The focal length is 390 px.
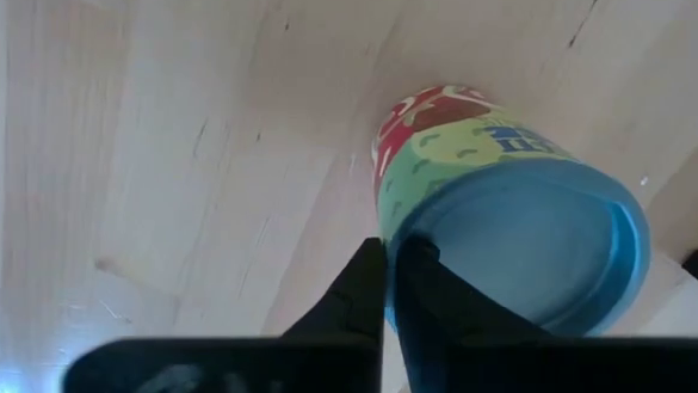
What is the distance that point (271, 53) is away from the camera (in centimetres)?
15.2

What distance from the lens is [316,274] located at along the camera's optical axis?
0.197m

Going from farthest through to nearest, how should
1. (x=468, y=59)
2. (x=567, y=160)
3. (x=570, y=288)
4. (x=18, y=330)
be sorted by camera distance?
1. (x=18, y=330)
2. (x=468, y=59)
3. (x=570, y=288)
4. (x=567, y=160)

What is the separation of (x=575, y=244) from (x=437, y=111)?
0.059 m

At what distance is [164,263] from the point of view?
0.197 m

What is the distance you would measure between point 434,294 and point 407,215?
0.087 ft

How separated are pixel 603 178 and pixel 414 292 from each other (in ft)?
0.193

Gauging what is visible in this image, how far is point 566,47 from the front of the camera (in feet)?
0.484

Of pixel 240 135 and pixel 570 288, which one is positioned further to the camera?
pixel 240 135

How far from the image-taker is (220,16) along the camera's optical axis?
0.480ft

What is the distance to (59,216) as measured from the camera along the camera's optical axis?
0.188 metres

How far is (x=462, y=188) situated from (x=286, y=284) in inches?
5.19

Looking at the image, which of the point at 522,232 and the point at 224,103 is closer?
the point at 522,232

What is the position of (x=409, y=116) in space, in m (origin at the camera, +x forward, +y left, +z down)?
(0.138, -0.022, -0.028)

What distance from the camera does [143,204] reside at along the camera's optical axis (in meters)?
0.183

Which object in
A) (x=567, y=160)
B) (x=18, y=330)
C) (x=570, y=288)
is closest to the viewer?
(x=567, y=160)

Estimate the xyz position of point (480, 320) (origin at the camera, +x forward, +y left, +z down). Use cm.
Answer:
(6.4, -2.1, 2.0)

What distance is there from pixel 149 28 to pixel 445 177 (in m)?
0.131

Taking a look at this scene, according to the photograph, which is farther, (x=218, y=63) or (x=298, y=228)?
(x=298, y=228)

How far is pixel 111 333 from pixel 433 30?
0.766ft

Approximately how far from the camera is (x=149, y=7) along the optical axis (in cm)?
14.6

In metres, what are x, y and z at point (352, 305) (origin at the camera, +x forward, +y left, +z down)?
(0.069, -0.001, 0.019)

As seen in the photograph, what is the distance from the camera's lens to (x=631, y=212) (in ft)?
0.329
